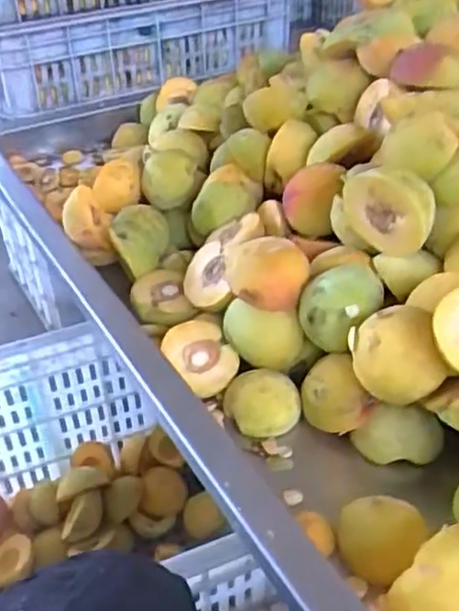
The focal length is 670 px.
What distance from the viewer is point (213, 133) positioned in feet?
2.447

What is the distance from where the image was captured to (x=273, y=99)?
2.119 ft

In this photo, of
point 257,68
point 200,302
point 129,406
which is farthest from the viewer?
point 129,406

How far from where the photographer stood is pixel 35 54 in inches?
37.39

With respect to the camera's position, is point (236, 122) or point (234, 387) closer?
point (234, 387)

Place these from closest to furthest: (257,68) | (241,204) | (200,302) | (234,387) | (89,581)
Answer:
(89,581) → (234,387) → (200,302) → (241,204) → (257,68)

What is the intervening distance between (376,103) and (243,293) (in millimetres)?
249

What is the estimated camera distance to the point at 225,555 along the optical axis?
55.1cm

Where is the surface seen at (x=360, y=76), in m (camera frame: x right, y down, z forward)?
(0.125, -0.219, 0.658)

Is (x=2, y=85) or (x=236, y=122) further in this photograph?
(x=2, y=85)

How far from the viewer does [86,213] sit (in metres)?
0.590

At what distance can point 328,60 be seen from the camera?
0.668 m

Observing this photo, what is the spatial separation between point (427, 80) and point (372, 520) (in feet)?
1.251

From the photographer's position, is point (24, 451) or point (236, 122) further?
point (24, 451)

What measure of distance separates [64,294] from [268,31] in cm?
56.9

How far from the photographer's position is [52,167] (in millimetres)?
858

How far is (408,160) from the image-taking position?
485 mm

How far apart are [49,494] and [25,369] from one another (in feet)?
0.551

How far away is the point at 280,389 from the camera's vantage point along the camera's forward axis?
0.481 metres

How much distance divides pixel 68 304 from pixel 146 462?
1.276 ft

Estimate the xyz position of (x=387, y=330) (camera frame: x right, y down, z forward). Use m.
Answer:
(0.098, 0.016, 0.427)

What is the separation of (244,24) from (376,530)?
0.932 metres

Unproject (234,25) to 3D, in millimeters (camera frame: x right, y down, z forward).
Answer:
(7, -451, 1095)
